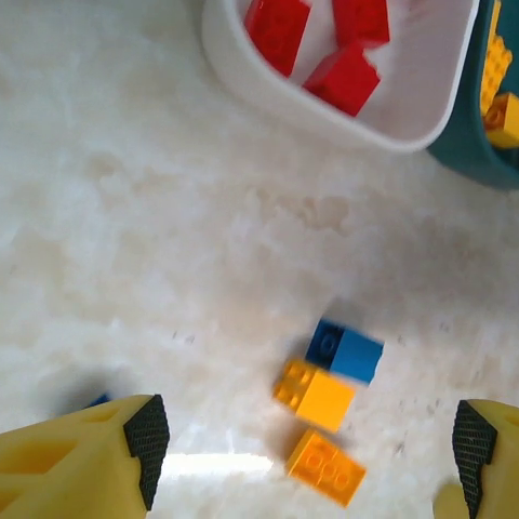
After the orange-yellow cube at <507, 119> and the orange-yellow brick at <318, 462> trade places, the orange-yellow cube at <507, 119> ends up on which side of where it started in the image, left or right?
Left

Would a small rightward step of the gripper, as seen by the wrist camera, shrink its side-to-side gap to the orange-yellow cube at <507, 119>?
Yes

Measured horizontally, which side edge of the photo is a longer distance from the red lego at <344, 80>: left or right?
Left

